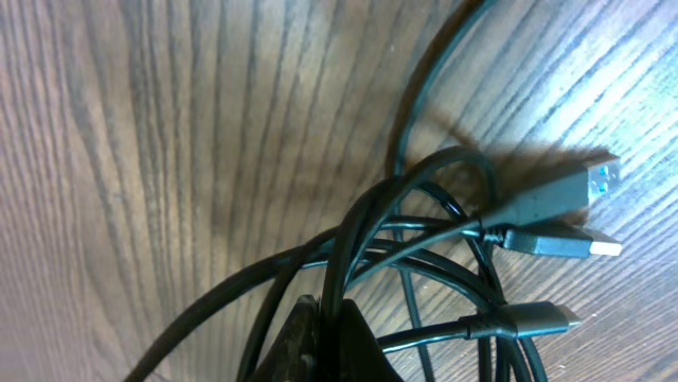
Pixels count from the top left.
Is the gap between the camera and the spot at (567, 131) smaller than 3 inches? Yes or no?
no
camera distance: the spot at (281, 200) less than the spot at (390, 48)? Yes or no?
no
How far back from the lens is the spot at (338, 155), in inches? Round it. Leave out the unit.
5
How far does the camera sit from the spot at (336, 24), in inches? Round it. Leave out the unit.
4
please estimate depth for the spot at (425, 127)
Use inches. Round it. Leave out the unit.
5
